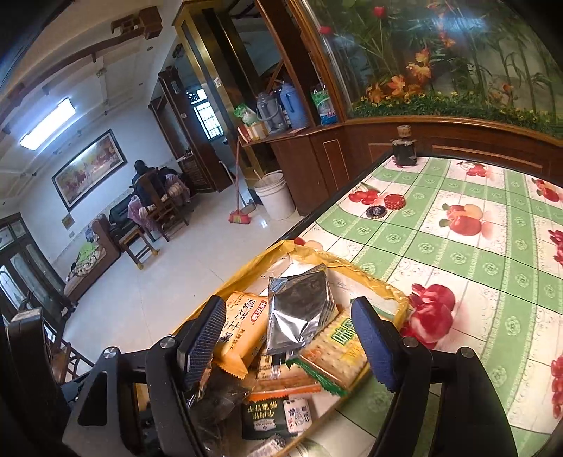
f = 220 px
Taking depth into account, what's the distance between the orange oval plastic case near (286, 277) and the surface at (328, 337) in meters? I'd need a view that shows the orange oval plastic case, and this one doesn't.
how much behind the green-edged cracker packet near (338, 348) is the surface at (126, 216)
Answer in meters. Around 3.407 m.
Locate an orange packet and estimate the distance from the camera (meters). (243, 327), 0.202 m
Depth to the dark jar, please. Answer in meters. Around 0.421 m.
